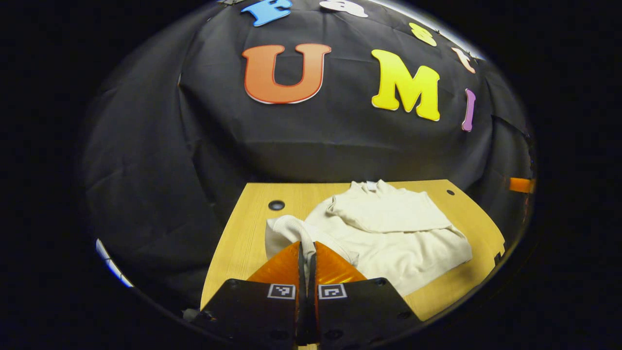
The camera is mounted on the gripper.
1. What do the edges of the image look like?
The edges are black and the view is curved, as with a fisheye lens.
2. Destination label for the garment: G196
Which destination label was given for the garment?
The garment's destination label is G196.
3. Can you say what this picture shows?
A gripper is holding part of a pale garment on a light wooden table, with colourful letters on a black cloth behind it.
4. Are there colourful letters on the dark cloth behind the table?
Yes, there are.
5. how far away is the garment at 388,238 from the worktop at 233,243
approx. 36.3 centimetres
